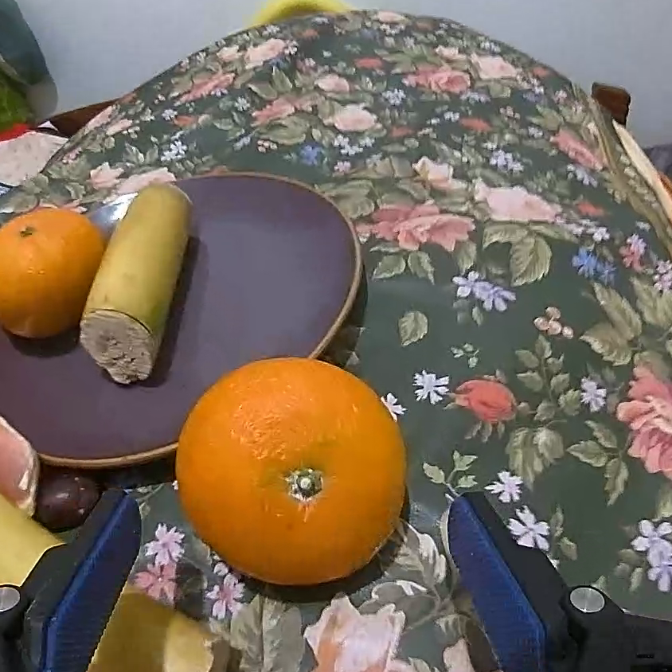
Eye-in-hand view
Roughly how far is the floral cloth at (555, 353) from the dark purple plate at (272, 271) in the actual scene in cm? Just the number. 13.2
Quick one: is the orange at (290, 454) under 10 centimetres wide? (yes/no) yes
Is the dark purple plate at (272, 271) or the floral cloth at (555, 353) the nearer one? floral cloth
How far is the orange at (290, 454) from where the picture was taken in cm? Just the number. 11.7
